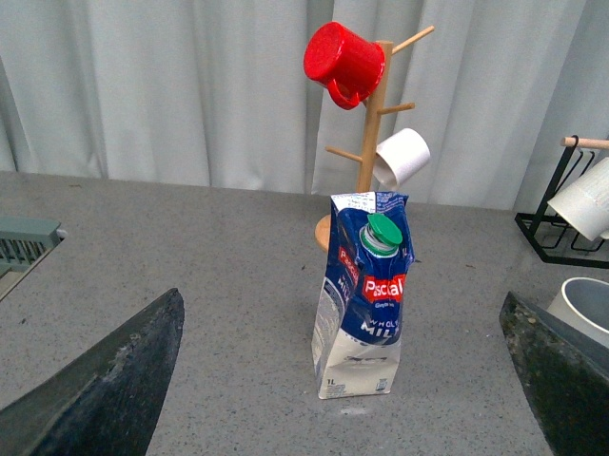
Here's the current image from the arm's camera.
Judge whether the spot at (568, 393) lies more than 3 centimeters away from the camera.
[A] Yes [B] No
[A] Yes
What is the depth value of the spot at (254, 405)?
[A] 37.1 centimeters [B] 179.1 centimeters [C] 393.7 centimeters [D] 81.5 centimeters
[A] 37.1 centimeters
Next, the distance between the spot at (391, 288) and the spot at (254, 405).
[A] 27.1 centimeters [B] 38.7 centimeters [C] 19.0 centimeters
[C] 19.0 centimeters
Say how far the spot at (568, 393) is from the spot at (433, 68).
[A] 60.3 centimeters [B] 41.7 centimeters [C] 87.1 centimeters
[A] 60.3 centimeters
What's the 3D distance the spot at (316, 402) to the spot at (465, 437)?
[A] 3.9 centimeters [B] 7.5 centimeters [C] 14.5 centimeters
[C] 14.5 centimeters
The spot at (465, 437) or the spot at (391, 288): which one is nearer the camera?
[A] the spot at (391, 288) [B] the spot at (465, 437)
[A] the spot at (391, 288)
